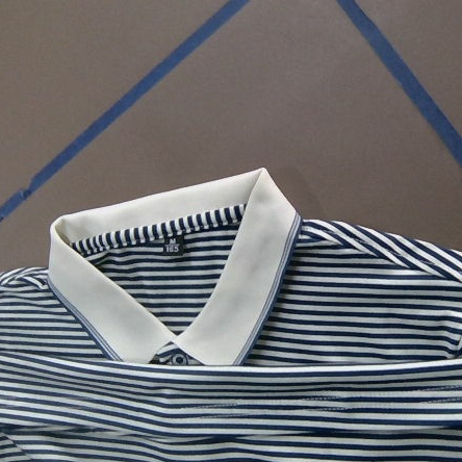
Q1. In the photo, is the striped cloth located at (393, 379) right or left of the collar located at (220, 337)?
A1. right

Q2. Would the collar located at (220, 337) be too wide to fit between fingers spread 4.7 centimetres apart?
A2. yes

